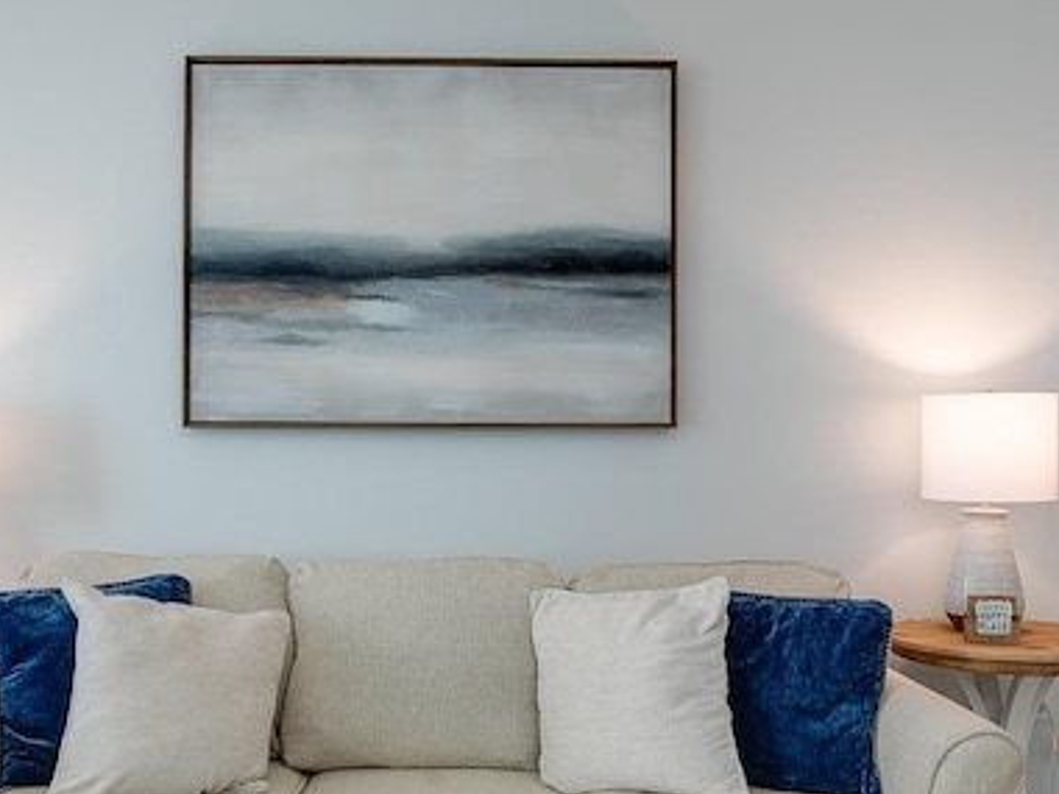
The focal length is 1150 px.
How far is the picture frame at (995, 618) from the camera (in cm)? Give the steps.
Endpoints: (962, 618), (1021, 618)
True size: about 14.0 cm
Size in pixels = 1021 - 962 = 59 px
Depth = focal length * true size / size in pixels = 1150 * 14.0 / 59 = 272.9 cm
